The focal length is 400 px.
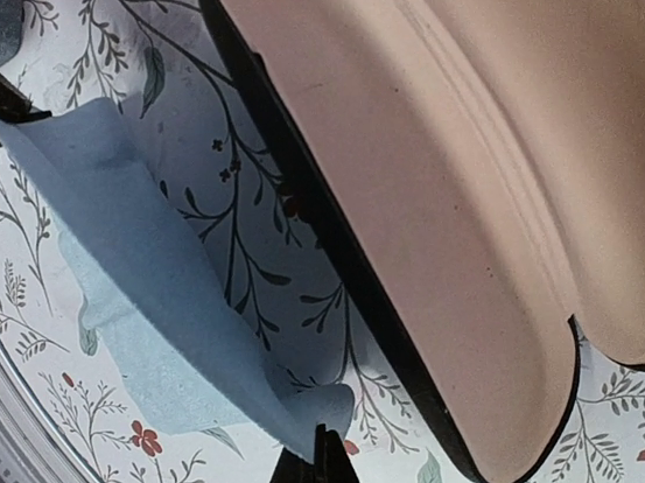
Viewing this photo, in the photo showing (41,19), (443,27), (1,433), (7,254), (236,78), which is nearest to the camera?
(236,78)

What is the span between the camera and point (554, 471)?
12.2 cm

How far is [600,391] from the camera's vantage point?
11.5 cm

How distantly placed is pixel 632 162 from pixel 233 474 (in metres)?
0.19

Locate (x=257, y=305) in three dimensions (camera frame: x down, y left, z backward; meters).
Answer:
(0.022, 0.022, -0.133)

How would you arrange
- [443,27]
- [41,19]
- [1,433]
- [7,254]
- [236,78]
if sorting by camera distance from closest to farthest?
[236,78] < [443,27] < [41,19] < [7,254] < [1,433]

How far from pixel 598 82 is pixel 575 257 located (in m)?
0.06

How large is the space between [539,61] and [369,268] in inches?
3.54

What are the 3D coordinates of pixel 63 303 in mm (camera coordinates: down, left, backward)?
(28, 116, -151)

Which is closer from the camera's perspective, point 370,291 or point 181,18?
point 370,291

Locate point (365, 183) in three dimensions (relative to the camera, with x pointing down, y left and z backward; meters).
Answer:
(-0.012, -0.009, -0.083)

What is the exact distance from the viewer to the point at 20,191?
14.8 centimetres

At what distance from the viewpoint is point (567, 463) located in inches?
4.75

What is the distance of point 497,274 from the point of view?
0.11 metres

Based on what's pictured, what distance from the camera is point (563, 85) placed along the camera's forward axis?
0.10 metres

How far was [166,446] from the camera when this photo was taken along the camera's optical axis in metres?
0.15

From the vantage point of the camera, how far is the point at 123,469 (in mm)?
162

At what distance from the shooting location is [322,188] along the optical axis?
0.237ft

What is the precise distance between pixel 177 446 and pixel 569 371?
157 millimetres

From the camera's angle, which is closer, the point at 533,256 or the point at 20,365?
the point at 533,256

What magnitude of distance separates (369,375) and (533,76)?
111 mm

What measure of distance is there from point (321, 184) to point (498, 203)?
0.221 feet

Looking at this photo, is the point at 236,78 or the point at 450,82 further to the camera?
the point at 450,82
